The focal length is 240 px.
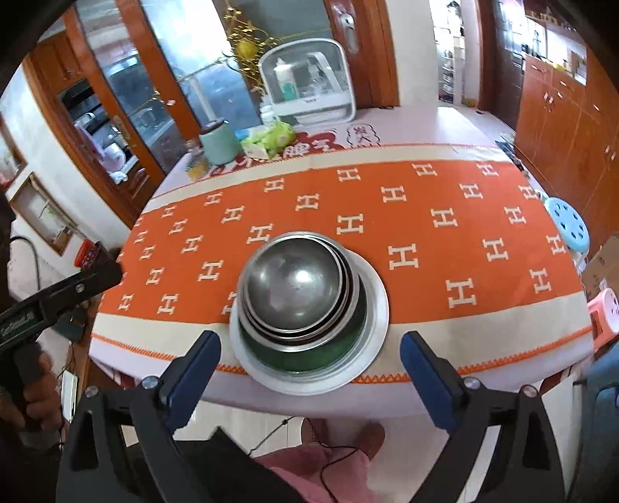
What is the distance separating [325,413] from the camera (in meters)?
0.255

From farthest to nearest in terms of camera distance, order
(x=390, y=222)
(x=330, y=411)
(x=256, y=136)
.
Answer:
(x=256, y=136) → (x=390, y=222) → (x=330, y=411)

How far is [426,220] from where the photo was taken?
1.222 feet

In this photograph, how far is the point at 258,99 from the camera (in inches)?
27.82

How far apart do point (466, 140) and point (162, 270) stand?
0.854m

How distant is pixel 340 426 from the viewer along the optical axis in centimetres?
81.1

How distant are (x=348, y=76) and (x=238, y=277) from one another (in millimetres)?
619

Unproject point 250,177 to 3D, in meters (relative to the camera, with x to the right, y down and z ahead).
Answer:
(-0.157, -0.231, 0.573)

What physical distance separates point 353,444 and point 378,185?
93.4 cm

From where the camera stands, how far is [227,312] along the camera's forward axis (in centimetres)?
36.0

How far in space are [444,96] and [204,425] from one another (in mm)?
4091

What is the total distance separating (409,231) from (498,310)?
0.641 feet

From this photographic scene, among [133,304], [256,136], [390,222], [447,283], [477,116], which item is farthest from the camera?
[477,116]

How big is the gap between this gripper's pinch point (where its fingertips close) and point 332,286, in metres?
0.119

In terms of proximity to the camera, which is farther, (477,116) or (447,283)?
(477,116)

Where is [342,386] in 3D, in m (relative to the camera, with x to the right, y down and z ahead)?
(0.040, 0.150, 0.266)

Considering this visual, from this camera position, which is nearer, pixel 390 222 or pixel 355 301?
pixel 355 301

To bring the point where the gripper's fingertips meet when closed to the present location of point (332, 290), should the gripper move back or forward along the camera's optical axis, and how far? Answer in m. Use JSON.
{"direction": "forward", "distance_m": 0.114}

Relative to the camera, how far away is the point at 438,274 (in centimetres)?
31.5

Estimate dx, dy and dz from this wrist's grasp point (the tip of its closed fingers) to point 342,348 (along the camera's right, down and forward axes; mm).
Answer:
(36, 58, 131)

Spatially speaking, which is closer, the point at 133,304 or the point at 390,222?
the point at 390,222

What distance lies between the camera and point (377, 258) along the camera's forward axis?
14.01 inches

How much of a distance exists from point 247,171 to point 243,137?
7.90 inches

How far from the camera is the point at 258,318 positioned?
0.247 meters

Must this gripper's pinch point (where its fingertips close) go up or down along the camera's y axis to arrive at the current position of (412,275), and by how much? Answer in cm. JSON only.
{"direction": "up", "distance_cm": 2.4}

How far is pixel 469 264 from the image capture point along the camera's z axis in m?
0.309

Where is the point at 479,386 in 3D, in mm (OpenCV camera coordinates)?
(63, 45, 63)
